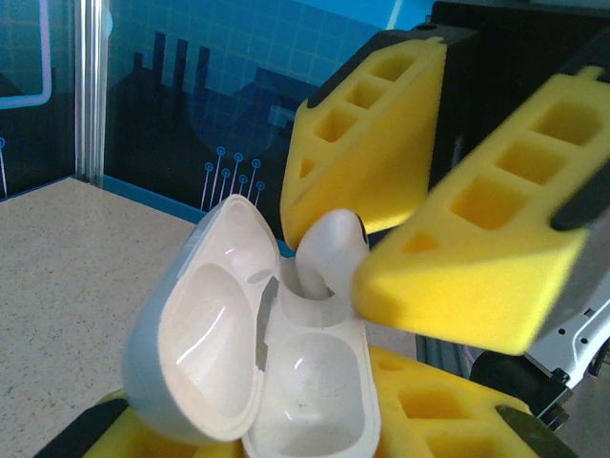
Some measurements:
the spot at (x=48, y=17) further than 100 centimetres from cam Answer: no
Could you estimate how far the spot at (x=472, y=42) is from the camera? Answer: around 10.1 centimetres
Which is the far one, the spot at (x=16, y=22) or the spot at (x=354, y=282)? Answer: the spot at (x=16, y=22)
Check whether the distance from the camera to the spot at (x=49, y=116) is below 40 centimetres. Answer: no
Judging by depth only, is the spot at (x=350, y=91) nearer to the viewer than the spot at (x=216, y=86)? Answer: yes
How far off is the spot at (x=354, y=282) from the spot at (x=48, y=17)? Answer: around 75.1 centimetres
